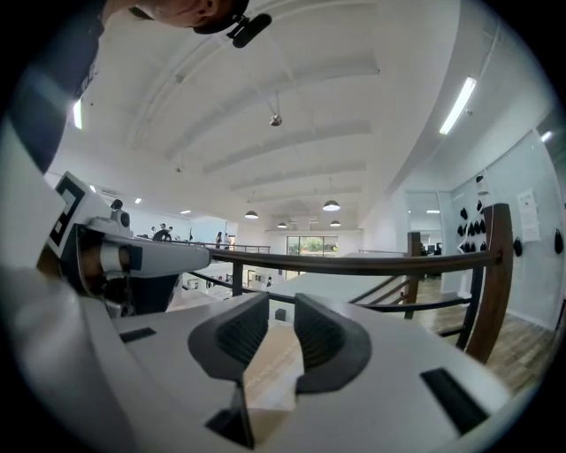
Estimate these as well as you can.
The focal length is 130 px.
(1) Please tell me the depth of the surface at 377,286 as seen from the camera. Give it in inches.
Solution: I'd estimate 63.9 inches.
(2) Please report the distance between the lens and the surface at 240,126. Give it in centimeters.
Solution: 233.2 centimeters from the camera.
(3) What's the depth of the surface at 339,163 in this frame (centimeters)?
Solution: The camera is 338.9 centimeters from the surface at 339,163.
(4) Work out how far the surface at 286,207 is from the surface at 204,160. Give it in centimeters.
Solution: It comes to 368.8 centimeters.
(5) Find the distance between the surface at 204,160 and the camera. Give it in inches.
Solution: Approximately 128.6 inches.
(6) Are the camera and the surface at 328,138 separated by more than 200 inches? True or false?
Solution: False
